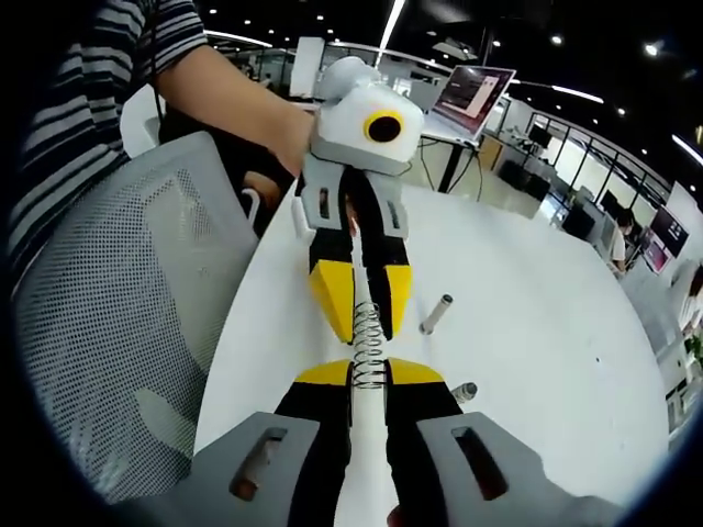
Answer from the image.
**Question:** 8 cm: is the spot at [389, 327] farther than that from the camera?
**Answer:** yes

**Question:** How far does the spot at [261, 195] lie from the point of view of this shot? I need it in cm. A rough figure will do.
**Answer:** 74

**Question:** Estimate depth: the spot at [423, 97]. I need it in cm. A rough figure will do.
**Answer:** 418

